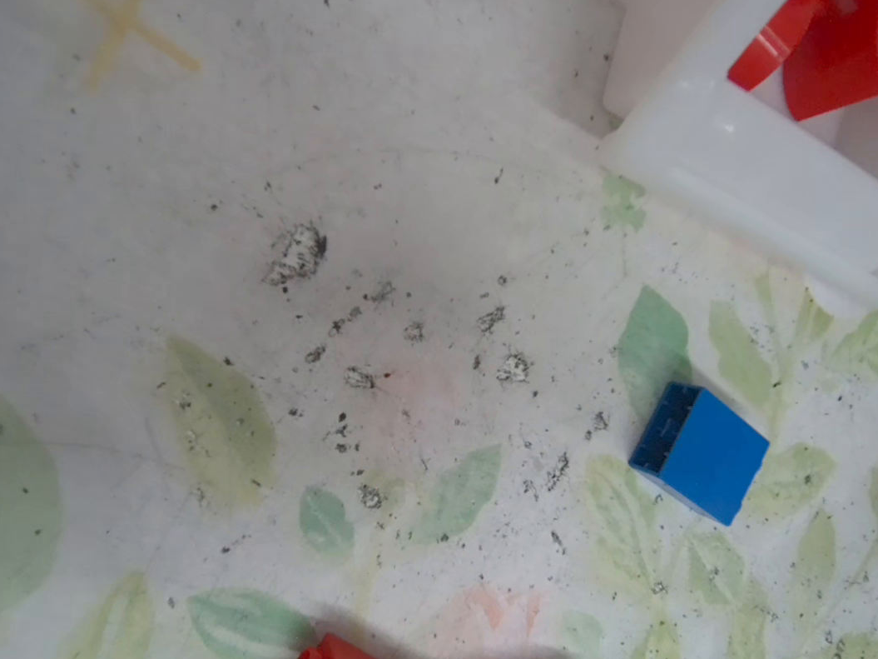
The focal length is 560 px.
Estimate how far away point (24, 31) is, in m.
0.117
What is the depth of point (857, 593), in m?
0.243
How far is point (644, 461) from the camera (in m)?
0.187
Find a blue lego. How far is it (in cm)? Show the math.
Position in the image: (699, 450)
Opposite edges: (677, 497), (725, 405)
Apparent size = sqrt((725 - 677)^2 + (497 - 405)^2) = 104 px
Real size: about 3.2 cm
Distance = focal length * real size / apparent size = 560 * 3.2 / 104 = 17.2 cm
